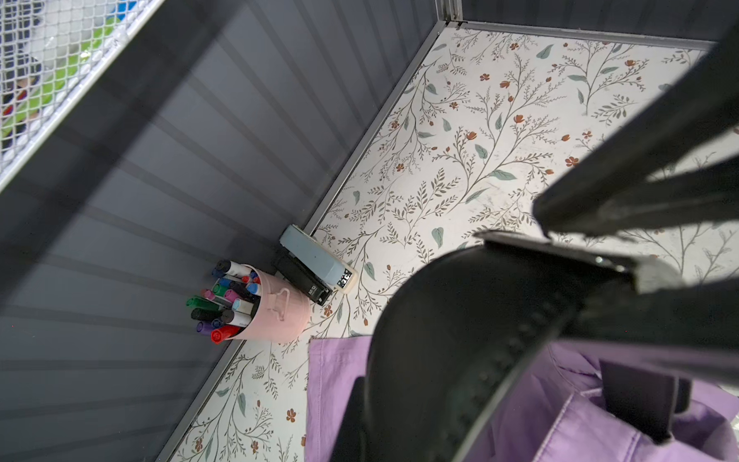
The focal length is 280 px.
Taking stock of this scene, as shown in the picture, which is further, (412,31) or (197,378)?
(412,31)

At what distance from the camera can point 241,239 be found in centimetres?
45.1

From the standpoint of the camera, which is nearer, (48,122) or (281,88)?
(48,122)

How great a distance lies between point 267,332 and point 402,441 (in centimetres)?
38.0

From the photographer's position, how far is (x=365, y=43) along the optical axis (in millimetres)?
494

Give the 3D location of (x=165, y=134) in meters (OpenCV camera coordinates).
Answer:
(-0.231, -0.103, 0.325)

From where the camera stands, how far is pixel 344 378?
39.4 cm

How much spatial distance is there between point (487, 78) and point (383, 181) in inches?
10.02

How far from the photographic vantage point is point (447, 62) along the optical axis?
0.543 m

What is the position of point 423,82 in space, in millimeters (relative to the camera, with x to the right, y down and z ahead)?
(107, -272, 547)

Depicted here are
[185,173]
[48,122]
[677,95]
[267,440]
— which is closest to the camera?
[677,95]

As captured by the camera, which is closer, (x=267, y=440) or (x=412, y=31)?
(x=267, y=440)

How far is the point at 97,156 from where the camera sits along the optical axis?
0.948 feet

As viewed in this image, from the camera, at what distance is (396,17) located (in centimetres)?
52.5

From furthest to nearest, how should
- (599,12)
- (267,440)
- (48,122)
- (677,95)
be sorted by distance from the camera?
(599,12) > (267,440) > (48,122) > (677,95)

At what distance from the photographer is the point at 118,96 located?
28.4 centimetres

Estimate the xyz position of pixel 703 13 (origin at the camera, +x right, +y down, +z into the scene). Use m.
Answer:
(0.496, -0.303, 0.404)

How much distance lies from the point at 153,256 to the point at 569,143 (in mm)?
588

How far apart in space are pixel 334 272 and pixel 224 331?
0.151m

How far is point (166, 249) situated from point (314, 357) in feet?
0.807

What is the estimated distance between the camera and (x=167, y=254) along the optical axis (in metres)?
0.375

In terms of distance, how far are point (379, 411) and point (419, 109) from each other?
537mm

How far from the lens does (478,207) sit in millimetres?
416
